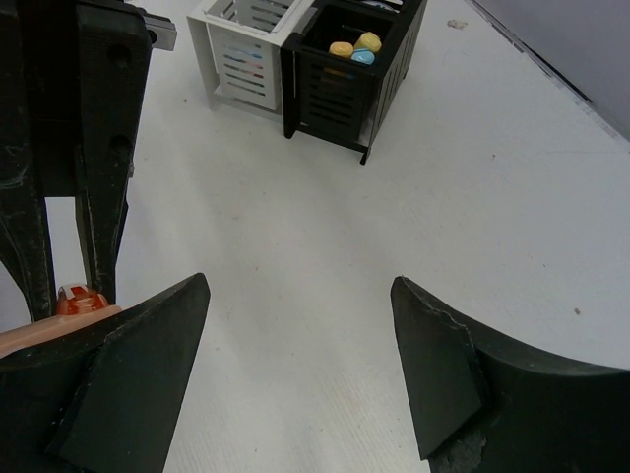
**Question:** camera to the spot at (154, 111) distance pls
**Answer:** Close to 50.6 cm.

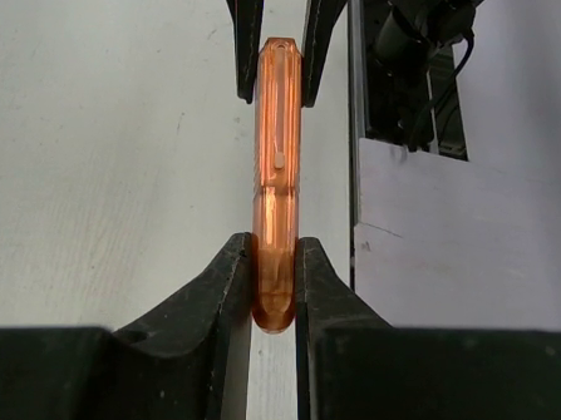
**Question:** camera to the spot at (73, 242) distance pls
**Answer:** Close to 36.6 cm.

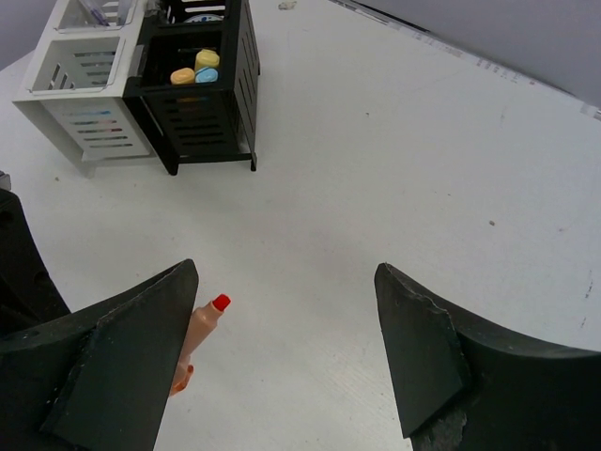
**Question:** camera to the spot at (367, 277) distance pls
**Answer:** Close to 38.8 cm.

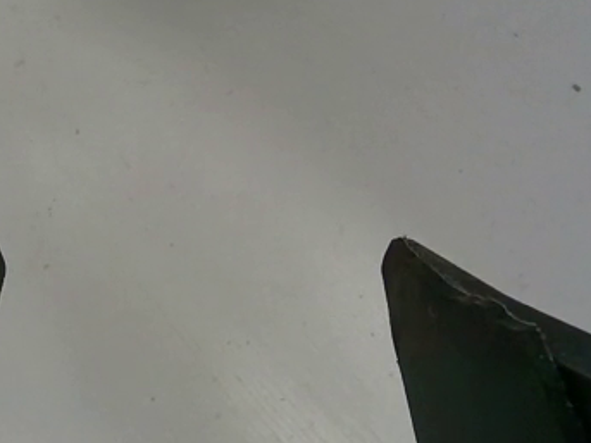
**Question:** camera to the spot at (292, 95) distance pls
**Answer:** Close to 44.3 cm.

